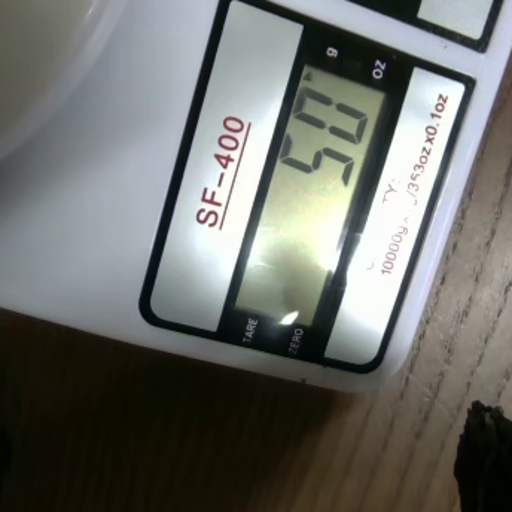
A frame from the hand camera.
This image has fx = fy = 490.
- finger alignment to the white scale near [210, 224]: 0.5 centimeters to the left, 3.7 centimeters up
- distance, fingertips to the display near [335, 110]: 7.0 centimeters
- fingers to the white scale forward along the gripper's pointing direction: 2.3 centimeters
